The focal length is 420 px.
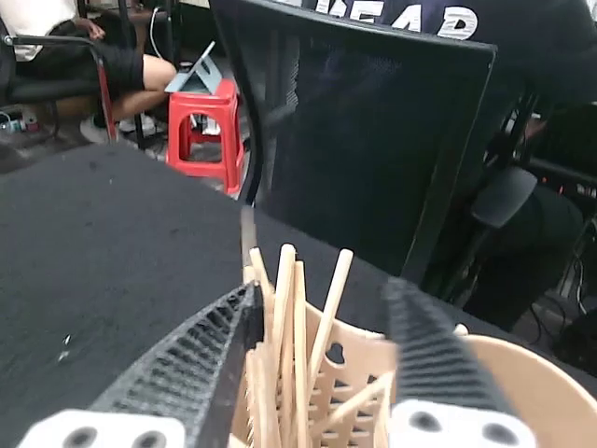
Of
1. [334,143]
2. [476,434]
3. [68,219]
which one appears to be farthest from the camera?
[334,143]

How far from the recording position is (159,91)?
5.495 feet

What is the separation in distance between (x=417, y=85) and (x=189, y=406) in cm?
50.0

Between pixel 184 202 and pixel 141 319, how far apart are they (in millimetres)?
180

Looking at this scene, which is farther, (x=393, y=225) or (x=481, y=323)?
(x=393, y=225)

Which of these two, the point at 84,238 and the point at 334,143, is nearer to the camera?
the point at 84,238

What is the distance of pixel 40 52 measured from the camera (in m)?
1.471

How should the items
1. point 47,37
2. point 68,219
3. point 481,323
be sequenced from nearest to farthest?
point 481,323 → point 68,219 → point 47,37

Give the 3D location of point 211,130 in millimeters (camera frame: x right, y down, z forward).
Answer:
(-341, -365, 1767)

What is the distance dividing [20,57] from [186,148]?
2.020 ft

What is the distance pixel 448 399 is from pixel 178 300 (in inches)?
13.84

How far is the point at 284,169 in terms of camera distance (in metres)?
0.698

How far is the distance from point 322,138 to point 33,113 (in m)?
1.802

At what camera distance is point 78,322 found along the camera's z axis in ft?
1.219

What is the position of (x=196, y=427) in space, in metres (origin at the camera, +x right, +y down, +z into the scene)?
(-0.017, 0.038, 0.077)

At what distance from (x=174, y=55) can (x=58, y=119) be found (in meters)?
0.638

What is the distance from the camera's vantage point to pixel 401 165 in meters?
0.583

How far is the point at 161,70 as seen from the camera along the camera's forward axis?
165.4cm

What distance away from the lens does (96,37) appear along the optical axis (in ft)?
5.310

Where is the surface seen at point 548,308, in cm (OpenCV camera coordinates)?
(77.4, 27.4, 128.6)

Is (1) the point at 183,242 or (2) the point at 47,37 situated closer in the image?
(1) the point at 183,242

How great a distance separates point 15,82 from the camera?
144.0 centimetres

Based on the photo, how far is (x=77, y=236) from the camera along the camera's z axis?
460 mm
